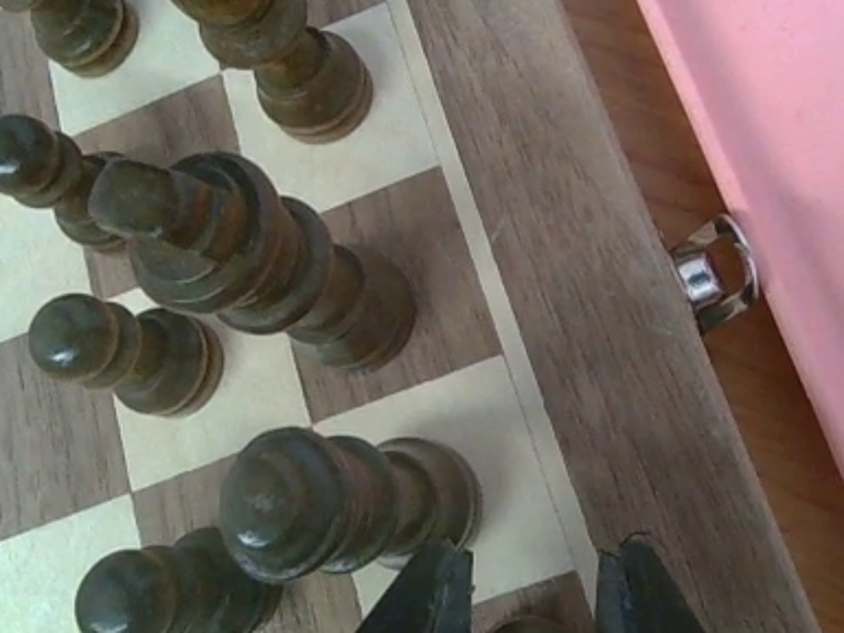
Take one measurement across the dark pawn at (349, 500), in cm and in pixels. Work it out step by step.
Actual size ≈ 1.3 cm
Edge pixels: (349, 439), (349, 570)
Size in pixels = 570 - 439 = 131 px
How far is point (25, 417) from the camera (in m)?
0.133
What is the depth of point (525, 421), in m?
0.118
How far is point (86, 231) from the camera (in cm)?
12.8
